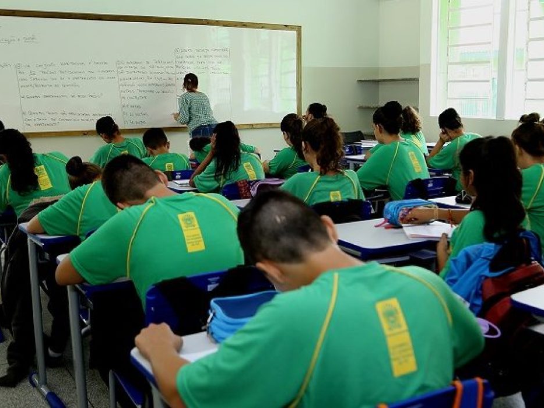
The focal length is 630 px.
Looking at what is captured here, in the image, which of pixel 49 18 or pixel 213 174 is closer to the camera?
pixel 213 174

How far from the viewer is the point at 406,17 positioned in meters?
9.47

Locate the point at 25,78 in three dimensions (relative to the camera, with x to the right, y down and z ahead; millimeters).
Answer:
(-2768, -1404, 7074)

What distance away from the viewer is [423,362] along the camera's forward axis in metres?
1.16

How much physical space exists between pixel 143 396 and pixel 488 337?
1055 millimetres

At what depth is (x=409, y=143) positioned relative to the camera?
14.9 feet

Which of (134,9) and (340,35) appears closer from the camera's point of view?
(134,9)

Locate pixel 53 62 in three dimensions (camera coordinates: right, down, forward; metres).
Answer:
(-2.50, -1.62, 7.20)

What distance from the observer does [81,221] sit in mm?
2875

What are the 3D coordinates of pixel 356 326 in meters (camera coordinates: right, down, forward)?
(0.15, 0.21, 1.10)

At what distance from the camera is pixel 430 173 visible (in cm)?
584

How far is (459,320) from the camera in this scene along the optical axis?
1.28 meters

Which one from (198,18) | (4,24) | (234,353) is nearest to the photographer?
(234,353)

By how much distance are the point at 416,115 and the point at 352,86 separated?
3559 millimetres

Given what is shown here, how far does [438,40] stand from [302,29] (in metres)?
1.96

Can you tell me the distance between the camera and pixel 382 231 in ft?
9.76

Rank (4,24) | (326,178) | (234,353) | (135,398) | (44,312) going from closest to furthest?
(234,353) < (135,398) < (326,178) < (44,312) < (4,24)

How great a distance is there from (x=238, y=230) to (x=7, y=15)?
6593 millimetres

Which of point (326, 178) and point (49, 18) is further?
point (49, 18)

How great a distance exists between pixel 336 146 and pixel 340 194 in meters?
0.27

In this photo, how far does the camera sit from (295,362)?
1.08m

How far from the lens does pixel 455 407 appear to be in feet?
3.71

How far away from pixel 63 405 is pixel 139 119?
212 inches
